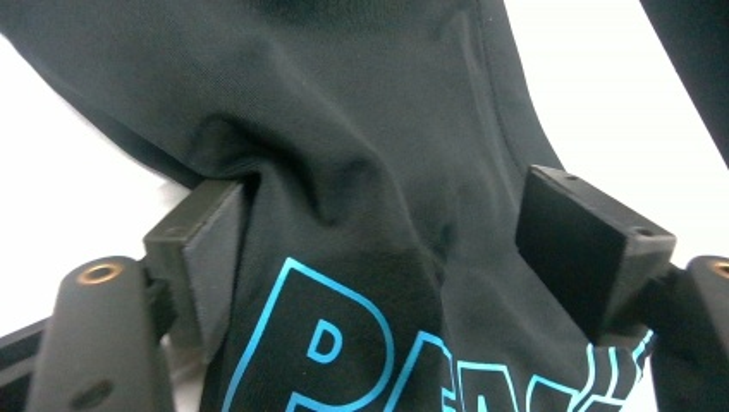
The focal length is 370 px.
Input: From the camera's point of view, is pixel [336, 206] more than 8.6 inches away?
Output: No
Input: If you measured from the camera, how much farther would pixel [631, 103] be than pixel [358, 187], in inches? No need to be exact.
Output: 7
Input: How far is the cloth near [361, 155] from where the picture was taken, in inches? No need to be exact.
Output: 4
